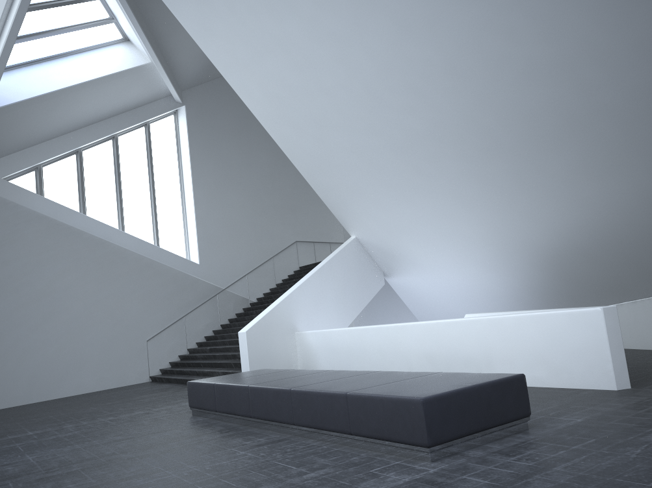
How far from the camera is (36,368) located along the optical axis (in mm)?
15512

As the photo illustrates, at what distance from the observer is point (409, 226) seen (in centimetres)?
1488

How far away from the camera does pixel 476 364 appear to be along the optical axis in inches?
372

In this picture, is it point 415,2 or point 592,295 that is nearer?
point 415,2

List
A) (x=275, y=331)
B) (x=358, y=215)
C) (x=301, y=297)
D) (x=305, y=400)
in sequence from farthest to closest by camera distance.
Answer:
(x=358, y=215)
(x=301, y=297)
(x=275, y=331)
(x=305, y=400)

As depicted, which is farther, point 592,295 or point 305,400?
point 592,295

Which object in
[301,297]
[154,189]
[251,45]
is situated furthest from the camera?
[154,189]

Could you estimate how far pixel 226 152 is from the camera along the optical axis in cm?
2218

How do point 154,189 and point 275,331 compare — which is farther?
point 154,189

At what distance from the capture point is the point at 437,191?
12558mm

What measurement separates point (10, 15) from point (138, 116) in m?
7.38

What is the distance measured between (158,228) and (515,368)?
14347 millimetres

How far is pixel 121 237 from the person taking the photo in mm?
18123

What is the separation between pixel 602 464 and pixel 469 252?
993 cm

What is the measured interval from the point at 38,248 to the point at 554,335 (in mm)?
13793

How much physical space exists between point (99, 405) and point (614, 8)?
1216 cm

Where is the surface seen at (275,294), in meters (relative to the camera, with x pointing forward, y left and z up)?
(21.66, 1.88, -1.89)

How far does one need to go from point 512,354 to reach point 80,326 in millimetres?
12645

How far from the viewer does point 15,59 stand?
14.9 m

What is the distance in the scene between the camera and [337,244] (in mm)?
26557

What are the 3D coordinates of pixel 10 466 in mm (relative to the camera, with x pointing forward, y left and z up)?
(7163, 3927, -2767)

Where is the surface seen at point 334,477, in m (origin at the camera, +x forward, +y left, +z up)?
(5.00, -0.07, -2.03)

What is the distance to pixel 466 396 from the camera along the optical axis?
5.47 meters
